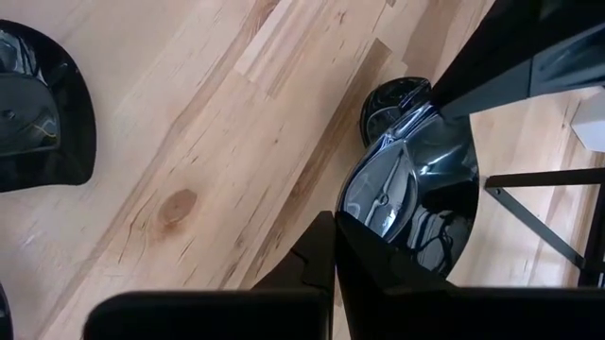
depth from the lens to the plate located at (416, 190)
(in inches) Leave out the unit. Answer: 5.0
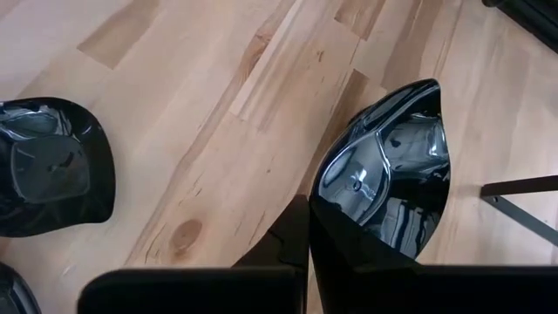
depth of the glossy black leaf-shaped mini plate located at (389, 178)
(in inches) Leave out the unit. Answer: 5.1
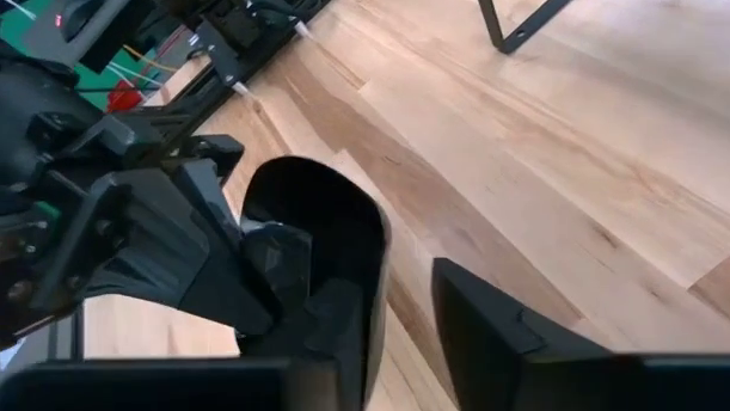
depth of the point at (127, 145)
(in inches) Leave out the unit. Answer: 5.8
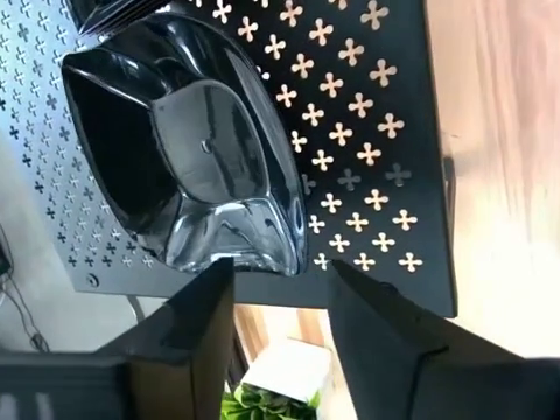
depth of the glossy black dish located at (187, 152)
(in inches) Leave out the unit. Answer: 5.4
